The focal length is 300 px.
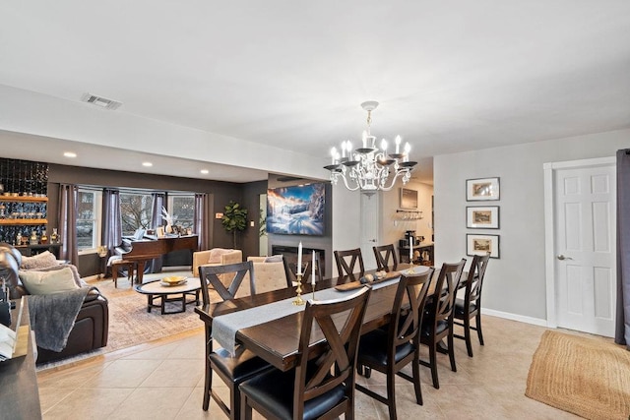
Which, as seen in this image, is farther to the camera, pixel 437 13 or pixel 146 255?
pixel 146 255

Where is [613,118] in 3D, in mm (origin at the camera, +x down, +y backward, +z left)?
(-974, -3162, -3179)

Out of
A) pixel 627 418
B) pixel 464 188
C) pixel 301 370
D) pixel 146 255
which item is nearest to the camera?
pixel 301 370

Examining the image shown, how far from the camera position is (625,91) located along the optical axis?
2504 millimetres

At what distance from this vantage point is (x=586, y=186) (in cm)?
382

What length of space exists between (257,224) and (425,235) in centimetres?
472

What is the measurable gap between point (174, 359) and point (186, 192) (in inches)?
225

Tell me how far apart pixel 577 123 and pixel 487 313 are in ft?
9.13

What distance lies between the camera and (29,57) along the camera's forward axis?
196 centimetres

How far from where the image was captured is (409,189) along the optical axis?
7.56 metres

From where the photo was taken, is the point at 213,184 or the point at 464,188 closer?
the point at 464,188

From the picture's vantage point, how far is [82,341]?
3.03 meters

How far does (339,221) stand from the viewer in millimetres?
5539

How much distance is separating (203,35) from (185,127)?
1.92 m

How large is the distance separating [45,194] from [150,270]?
8.88 ft

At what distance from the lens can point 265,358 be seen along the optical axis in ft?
4.89

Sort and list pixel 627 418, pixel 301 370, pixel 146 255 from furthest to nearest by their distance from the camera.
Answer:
pixel 146 255 > pixel 627 418 > pixel 301 370

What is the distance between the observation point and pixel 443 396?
95.0 inches

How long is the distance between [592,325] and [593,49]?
11.7ft

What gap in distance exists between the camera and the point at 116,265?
6.02 m

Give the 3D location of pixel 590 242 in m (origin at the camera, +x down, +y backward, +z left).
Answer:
(0.41, -3.78, -3.50)

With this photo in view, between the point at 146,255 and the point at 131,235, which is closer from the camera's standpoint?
the point at 146,255

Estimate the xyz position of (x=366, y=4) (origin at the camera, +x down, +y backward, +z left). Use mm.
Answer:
(-1014, -1464, -255)
